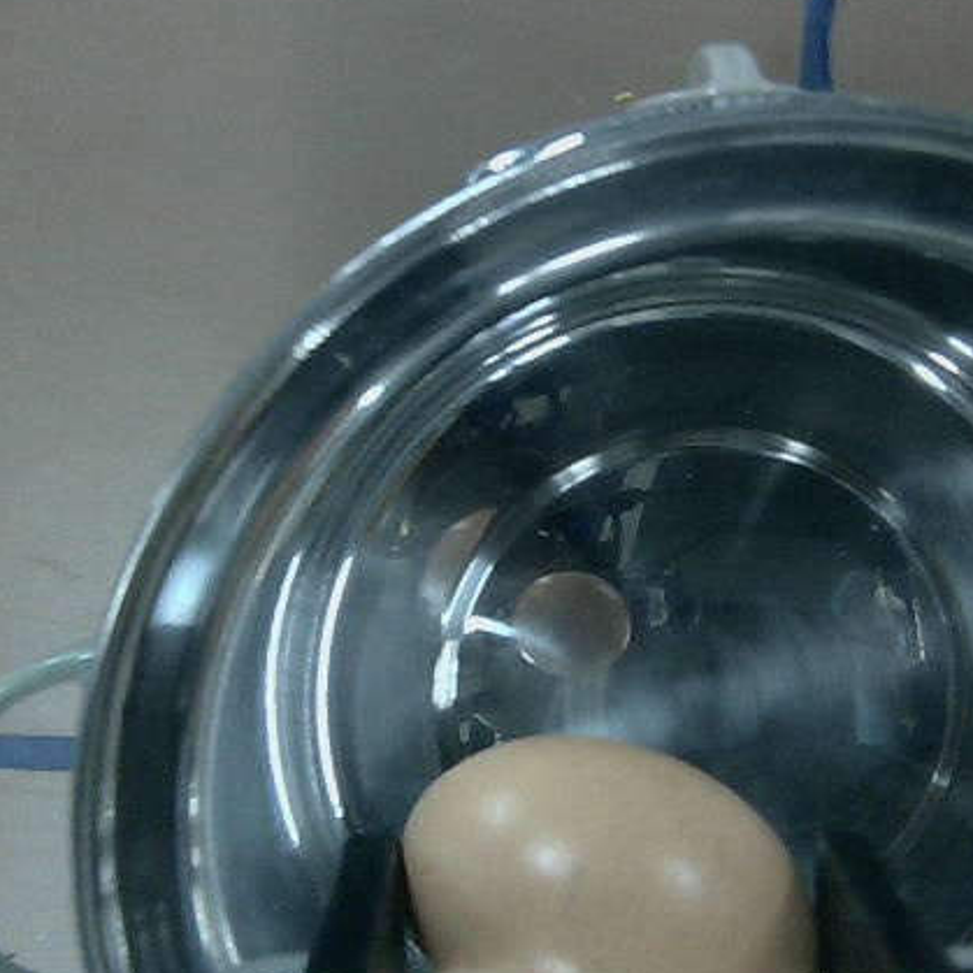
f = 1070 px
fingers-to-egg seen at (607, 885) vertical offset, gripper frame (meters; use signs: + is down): -0.01
